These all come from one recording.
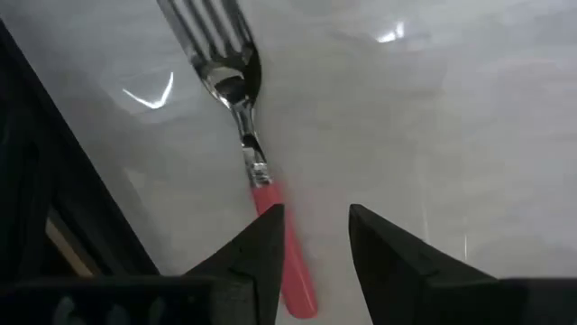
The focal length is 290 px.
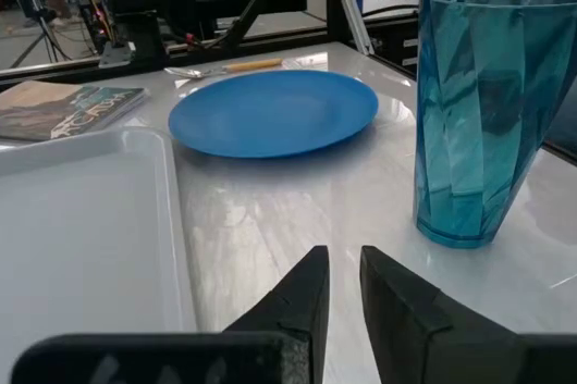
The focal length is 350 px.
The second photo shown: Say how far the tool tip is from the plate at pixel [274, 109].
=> 404mm
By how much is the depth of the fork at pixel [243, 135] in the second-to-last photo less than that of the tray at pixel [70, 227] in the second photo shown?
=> 199mm
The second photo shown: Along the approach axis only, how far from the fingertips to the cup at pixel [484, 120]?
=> 102mm
